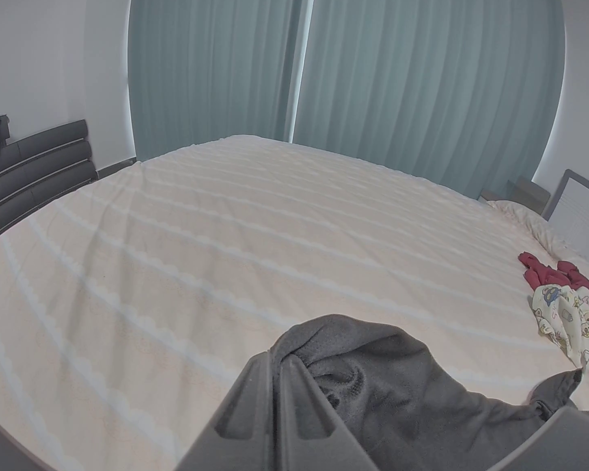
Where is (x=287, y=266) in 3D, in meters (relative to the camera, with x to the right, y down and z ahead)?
(-0.009, 0.043, 0.289)

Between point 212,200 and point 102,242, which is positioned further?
point 212,200

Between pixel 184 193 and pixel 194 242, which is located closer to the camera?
pixel 194 242

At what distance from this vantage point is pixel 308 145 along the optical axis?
1382 millimetres

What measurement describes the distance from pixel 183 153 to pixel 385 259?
75.2 cm

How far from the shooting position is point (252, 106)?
1.316 meters

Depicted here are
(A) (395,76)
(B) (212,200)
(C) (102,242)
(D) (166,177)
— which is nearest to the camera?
(C) (102,242)

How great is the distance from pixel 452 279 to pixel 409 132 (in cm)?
119.8

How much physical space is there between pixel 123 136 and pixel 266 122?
4.679ft

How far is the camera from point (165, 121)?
1.492m

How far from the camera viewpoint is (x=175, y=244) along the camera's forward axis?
283 millimetres

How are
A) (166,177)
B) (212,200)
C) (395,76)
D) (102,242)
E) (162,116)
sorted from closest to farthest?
(102,242) < (212,200) < (166,177) < (395,76) < (162,116)

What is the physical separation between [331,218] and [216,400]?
0.369 meters

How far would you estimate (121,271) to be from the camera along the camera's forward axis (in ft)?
0.715

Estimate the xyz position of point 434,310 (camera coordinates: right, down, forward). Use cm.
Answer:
(20.4, 10.4, 26.3)

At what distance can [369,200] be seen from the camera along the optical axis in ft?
1.843

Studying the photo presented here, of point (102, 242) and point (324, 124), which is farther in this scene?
point (324, 124)

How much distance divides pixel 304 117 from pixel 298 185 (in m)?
0.976

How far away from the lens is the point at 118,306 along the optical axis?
17.8cm

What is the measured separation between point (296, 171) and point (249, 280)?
0.492 metres

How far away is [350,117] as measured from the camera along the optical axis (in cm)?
122.5

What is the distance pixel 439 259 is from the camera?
378mm

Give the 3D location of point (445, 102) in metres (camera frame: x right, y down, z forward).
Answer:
(0.930, -0.816, 1.017)
